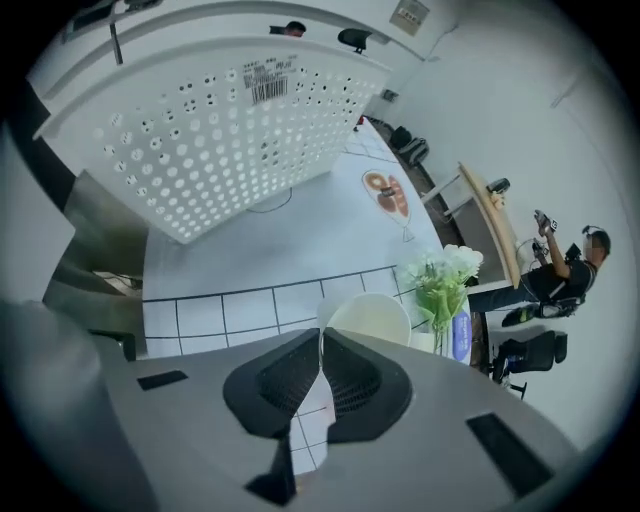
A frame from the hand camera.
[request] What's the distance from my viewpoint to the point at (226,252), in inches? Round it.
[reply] It's roughly 8 inches from the lens.
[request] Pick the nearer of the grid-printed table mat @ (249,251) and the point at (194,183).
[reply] The point at (194,183).
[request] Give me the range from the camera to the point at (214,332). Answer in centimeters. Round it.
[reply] Somewhere near 16 centimeters.
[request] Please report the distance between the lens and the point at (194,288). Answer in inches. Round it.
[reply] Roughly 7 inches.
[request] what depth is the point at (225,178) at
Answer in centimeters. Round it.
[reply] 14 centimeters or so.
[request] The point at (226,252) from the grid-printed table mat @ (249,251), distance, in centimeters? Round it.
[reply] Close to 3 centimeters.
